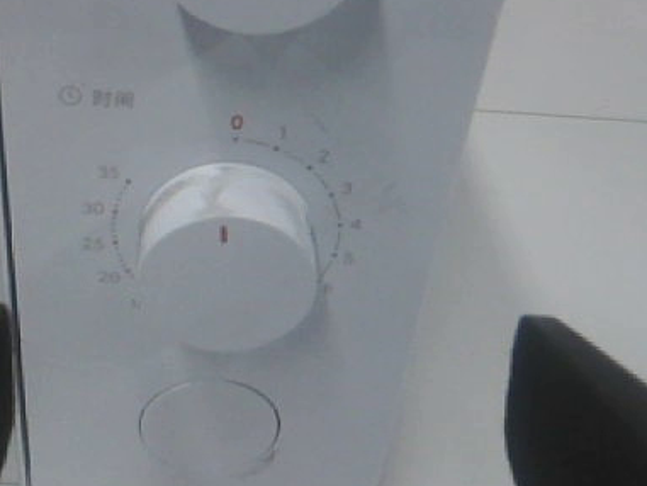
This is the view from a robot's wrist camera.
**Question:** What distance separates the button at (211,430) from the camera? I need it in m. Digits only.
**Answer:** 0.213

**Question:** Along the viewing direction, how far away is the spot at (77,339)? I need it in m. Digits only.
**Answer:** 0.191

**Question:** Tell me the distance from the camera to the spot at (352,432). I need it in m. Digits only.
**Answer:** 0.220

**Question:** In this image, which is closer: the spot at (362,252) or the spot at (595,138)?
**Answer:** spot at (362,252)

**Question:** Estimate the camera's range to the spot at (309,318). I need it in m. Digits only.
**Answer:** 0.195

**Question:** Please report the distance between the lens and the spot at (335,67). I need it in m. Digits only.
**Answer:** 0.157

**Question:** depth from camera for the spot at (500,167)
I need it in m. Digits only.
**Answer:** 0.407

